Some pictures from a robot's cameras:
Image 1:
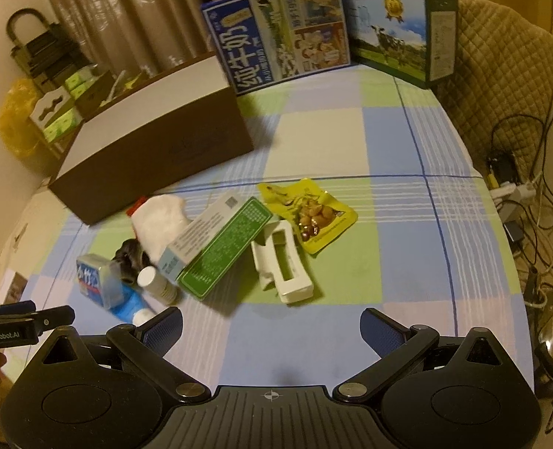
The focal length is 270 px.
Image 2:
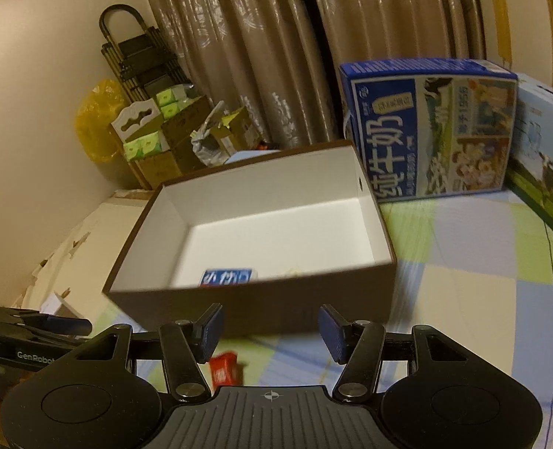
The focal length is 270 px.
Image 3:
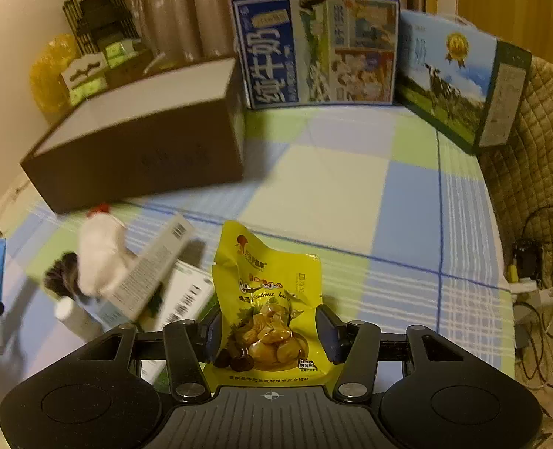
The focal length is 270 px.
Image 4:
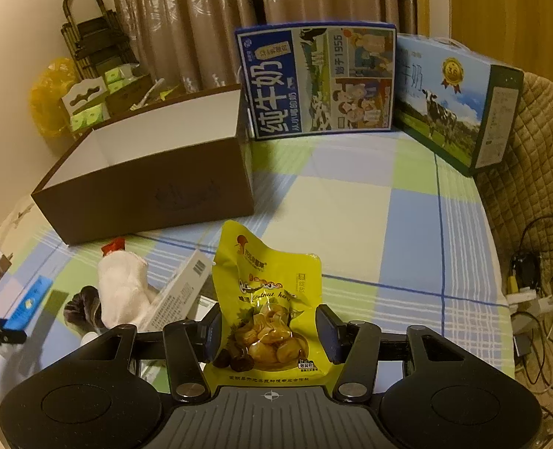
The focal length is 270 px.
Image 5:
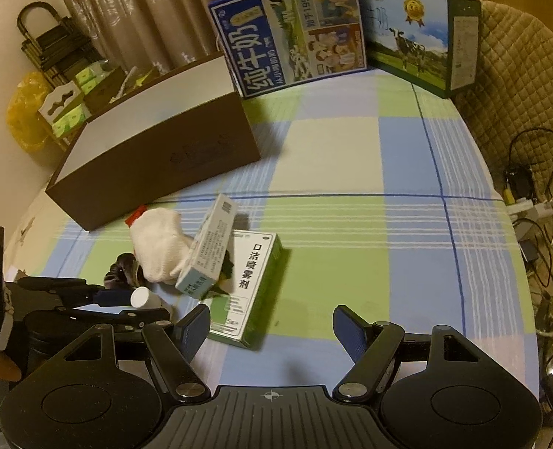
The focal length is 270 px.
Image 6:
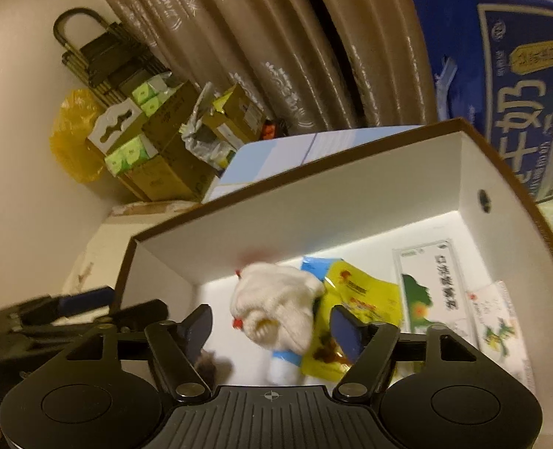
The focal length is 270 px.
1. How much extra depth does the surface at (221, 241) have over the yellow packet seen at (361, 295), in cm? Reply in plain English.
3.7 cm more distance.
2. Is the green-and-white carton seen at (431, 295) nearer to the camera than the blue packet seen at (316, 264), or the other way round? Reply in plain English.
The green-and-white carton, it seems.
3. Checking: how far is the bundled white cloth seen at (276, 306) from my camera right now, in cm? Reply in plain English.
The bundled white cloth seen at (276, 306) sits about 19.9 cm away.
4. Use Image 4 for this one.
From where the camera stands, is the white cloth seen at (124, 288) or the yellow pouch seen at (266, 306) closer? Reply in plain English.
That would be the yellow pouch.
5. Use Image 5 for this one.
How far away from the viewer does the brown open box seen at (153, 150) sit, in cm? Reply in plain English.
I'd say 34.5 cm.
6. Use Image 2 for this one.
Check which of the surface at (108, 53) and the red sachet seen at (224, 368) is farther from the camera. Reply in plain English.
the surface at (108, 53)
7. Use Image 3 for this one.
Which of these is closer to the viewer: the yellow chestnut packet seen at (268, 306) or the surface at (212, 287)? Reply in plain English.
That would be the yellow chestnut packet seen at (268, 306).
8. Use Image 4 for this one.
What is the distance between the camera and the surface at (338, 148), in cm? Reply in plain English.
It's 48.3 cm away.
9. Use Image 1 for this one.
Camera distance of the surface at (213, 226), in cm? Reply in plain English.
Close to 27.7 cm.
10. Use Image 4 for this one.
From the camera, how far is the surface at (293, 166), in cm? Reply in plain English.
I'd say 45.2 cm.
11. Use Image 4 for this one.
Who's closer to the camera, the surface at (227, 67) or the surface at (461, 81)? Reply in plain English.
Looks like the surface at (461, 81).
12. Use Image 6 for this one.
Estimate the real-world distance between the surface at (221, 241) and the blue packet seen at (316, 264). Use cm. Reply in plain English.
Somewhere around 10.3 cm.
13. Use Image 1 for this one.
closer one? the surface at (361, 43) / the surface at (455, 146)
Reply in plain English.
The surface at (455, 146) is nearer the lens.
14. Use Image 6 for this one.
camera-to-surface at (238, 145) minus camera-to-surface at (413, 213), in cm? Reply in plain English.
The surface at (238, 145) sits 69.8 cm further back.
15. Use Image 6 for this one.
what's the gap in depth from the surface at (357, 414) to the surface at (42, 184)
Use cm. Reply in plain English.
Close to 102.4 cm.
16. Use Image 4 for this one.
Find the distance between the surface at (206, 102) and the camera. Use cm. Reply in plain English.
Maybe 48.8 cm.
